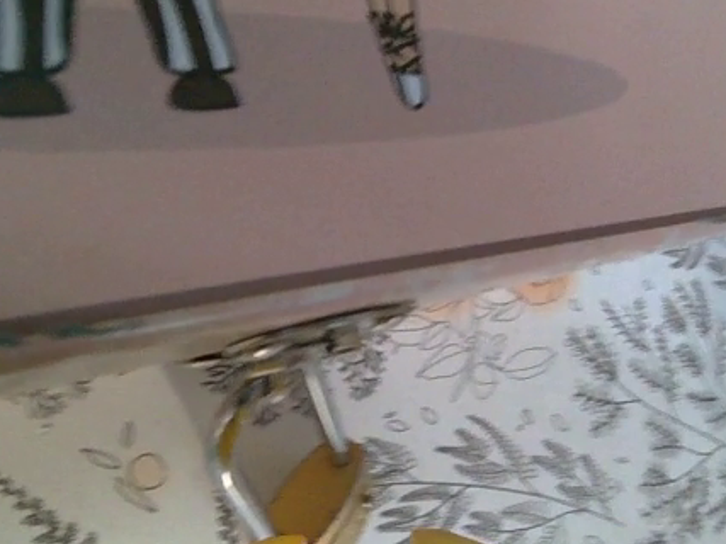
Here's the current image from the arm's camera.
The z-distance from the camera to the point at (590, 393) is 20.2 cm.
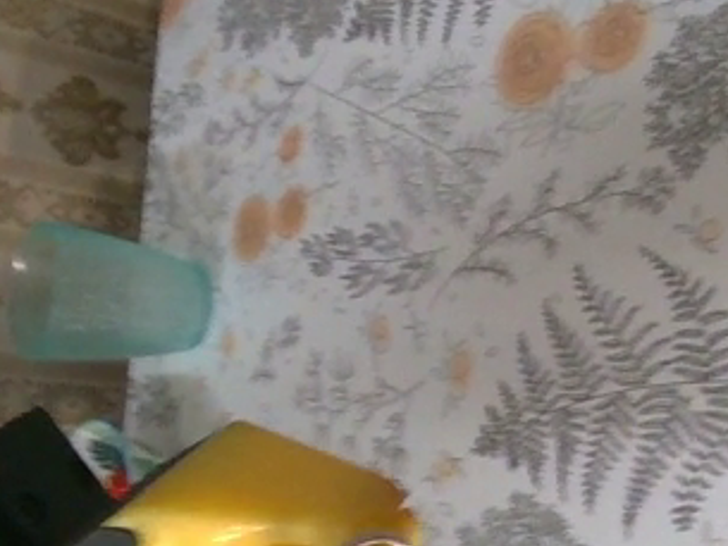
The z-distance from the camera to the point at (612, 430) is 32.5 cm.
